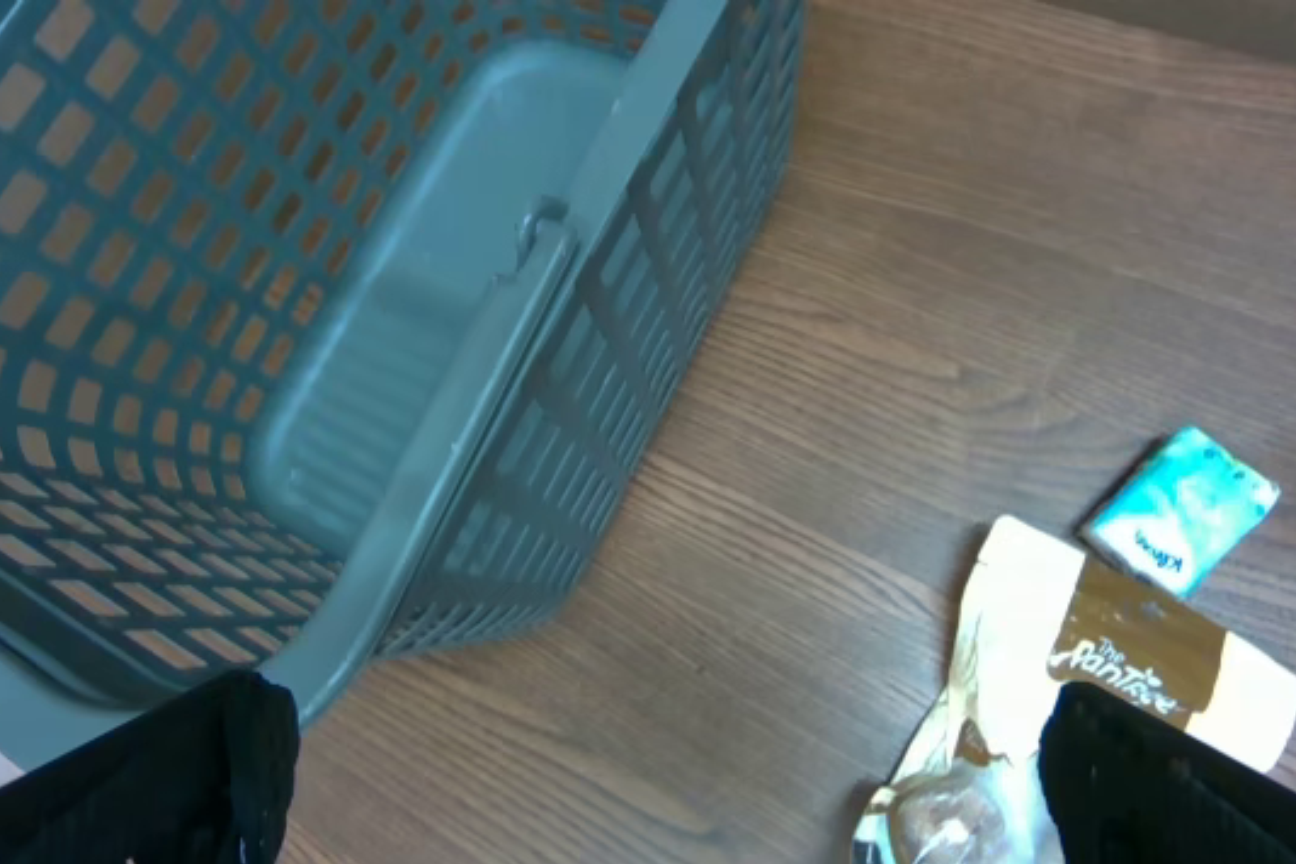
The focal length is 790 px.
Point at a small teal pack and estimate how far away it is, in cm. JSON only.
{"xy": [1195, 498], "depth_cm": 37.7}
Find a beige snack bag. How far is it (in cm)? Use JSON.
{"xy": [1064, 622], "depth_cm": 35.8}
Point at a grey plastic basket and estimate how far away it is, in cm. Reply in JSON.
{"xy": [314, 243], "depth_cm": 47.3}
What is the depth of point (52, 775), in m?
0.07
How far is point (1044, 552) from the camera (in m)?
0.38
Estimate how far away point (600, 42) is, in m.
0.51
